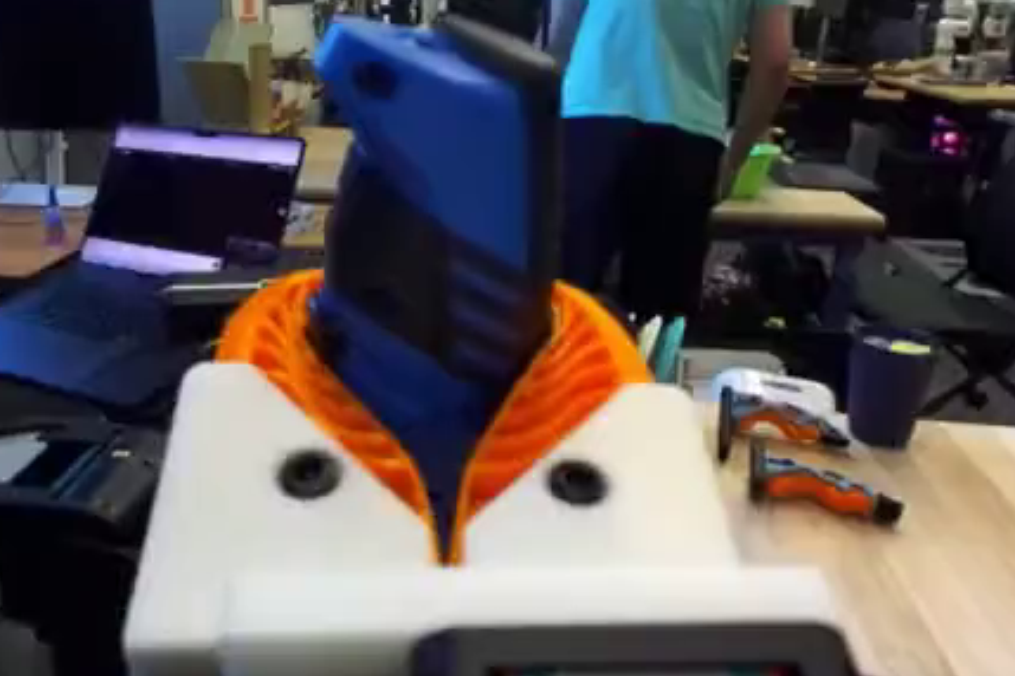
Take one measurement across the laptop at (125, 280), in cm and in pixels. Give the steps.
Physical size ≈ 37.9 cm
Edges: (35, 384), (254, 135)
Size in the image = √((254 - 35)² + (384 - 135)²) = 332 px
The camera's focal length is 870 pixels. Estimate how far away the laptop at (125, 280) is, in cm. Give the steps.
Depth = focal length · physical size / size in the image = 870 · 37.9 / 332 = 99.3 cm
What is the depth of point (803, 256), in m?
2.727
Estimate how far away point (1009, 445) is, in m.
0.834
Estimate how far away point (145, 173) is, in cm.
110.5
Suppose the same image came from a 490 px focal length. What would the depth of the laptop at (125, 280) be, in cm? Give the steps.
Depth = focal length · physical size / size in the image = 490 · 37.9 / 332 = 55.9 cm
